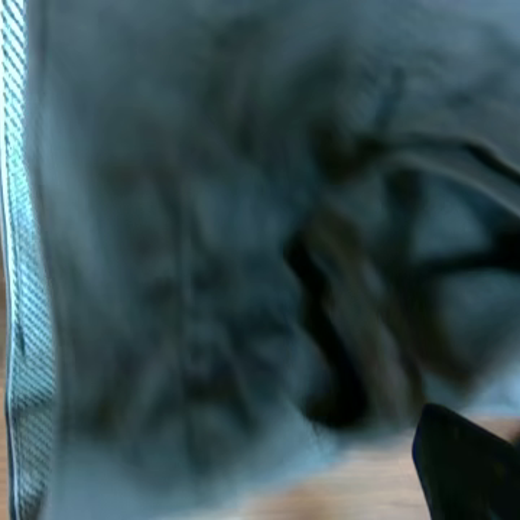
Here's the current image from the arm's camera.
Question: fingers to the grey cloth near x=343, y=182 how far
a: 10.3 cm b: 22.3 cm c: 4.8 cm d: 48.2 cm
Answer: a

